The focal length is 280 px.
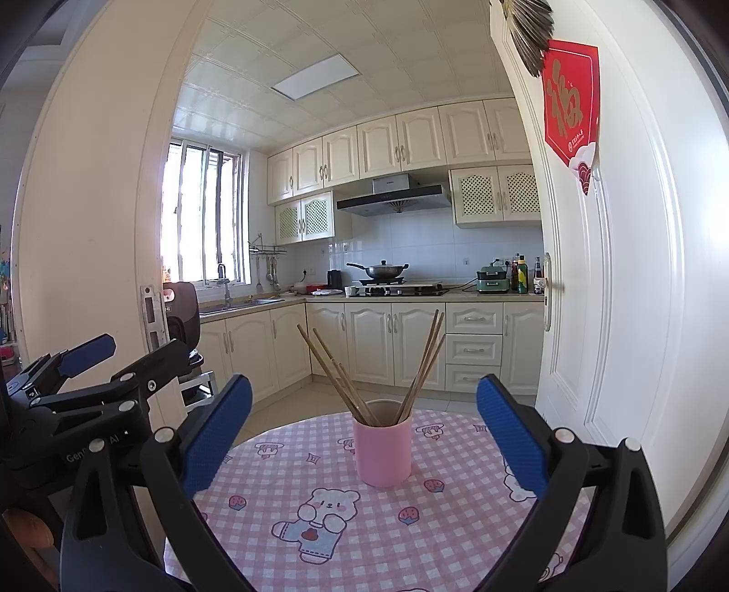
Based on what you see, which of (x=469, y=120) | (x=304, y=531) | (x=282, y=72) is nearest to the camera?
(x=304, y=531)

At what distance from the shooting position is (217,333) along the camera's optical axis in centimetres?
159.7

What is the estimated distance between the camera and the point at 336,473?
36.4 centimetres

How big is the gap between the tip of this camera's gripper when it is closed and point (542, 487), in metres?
0.092

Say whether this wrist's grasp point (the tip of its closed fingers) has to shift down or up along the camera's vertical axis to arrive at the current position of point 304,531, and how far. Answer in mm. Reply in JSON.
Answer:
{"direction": "down", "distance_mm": 244}

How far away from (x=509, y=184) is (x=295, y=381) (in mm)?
2337

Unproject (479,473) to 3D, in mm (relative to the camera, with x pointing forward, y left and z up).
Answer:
(324, -169, -257)

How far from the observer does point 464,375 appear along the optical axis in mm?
1858

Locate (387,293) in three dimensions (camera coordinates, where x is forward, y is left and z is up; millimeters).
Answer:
(2212, -190, 24)

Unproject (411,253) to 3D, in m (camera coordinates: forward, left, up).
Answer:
(2.487, -0.434, 0.383)

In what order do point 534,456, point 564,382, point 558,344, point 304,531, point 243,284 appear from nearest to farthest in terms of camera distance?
point 534,456 → point 304,531 → point 564,382 → point 558,344 → point 243,284

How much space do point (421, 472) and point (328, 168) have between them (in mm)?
2473

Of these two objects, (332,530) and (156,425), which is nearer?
(332,530)

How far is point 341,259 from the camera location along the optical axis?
2.826 metres

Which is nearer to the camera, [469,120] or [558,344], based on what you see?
[558,344]

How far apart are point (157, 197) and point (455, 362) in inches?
75.66

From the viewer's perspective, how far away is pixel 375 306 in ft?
6.943

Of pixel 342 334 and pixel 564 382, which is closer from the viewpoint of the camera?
pixel 564 382

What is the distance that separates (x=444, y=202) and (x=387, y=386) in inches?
60.25

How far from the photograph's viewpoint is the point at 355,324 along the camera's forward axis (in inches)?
87.21

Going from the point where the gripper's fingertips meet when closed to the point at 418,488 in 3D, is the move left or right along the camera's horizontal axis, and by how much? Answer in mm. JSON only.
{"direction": "right", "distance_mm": 75}

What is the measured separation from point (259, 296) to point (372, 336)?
1222mm

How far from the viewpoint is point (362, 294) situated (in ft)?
7.673

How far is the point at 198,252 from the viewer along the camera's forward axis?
6.953ft

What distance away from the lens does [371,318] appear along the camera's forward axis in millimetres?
2146

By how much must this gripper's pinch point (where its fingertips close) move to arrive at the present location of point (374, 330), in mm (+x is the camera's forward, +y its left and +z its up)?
(2015, -86, -226)

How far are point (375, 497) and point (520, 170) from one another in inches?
86.20
